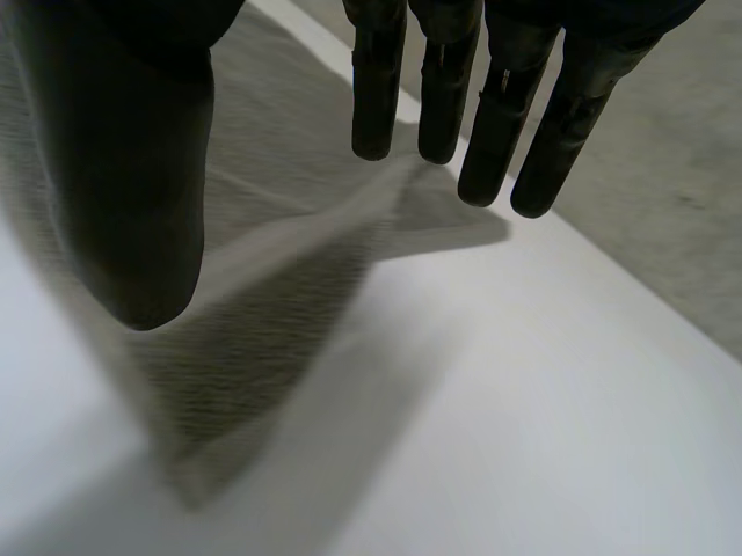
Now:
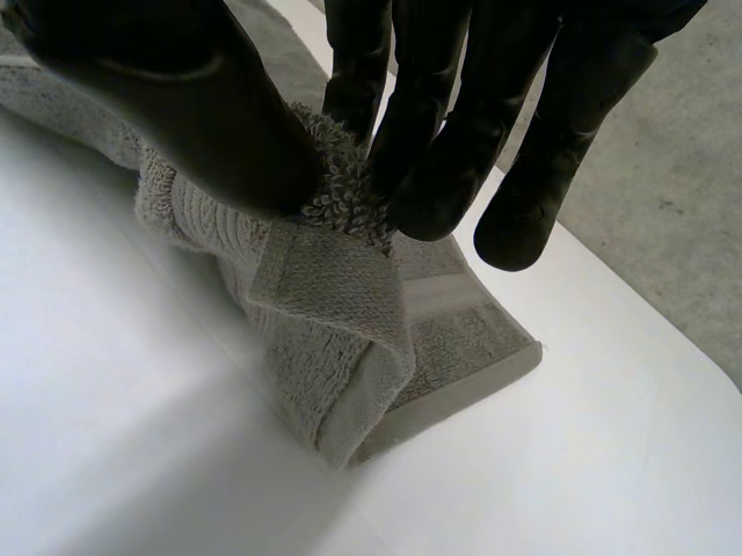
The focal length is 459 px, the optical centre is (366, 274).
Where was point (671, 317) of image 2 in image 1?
[695, 320]
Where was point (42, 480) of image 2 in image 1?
out of view
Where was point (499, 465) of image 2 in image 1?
[572, 494]
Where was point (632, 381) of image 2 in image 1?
[677, 389]
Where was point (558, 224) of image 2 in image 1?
[570, 226]
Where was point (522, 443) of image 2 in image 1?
[590, 466]
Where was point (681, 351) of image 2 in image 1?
[711, 355]
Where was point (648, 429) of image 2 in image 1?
[706, 441]
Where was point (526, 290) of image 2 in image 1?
[557, 293]
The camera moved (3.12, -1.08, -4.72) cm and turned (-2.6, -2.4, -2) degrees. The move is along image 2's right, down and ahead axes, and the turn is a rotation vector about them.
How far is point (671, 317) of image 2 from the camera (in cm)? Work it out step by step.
In image 1: (695, 320)
Lens distortion: small
Without the rotation = (695, 320) rotated by (2.6, 2.4, 2) degrees = (722, 312)
Disparity in x = 722 − 671 = 51 px
Pixels from centre = 722 − 366 = 356 px
Depth = (focal length × move right − pixels from centre × move ahead) / disparity = (459 × 3.12 − 356 × (-4.72)) / 51 = (1432.08 − (-1680.32)) / 51 = 3112.4 / 51 = 61.0 cm
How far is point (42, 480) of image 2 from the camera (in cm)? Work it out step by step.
In image 1: out of view, so can't triangulate
Estimated depth ≈ 16.8 cm
